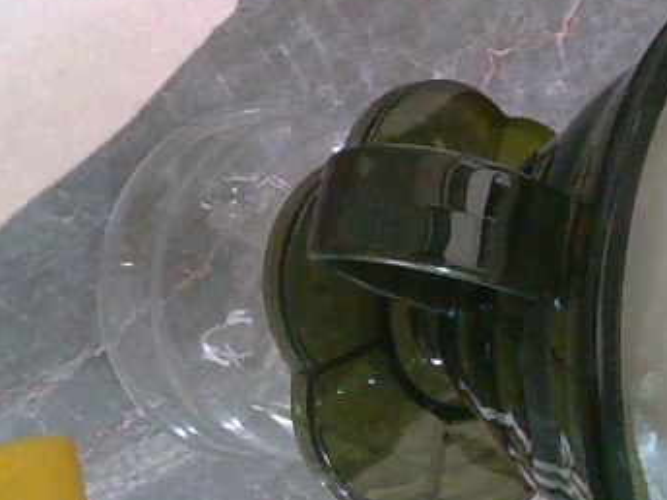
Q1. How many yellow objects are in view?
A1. Just one

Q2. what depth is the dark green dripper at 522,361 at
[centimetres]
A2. 10.0

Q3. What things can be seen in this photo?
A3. A dark green see-through item with a handle, a clear round item, part of something yellow and a pale area in a corner, with a grey marbled surface below.

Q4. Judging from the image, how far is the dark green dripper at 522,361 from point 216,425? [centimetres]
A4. 16.2

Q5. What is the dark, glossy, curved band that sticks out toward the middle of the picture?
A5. It looks like the handle of the dark green item.

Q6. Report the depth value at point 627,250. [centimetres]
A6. 8.2

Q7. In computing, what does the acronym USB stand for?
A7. Universal Serial Bus

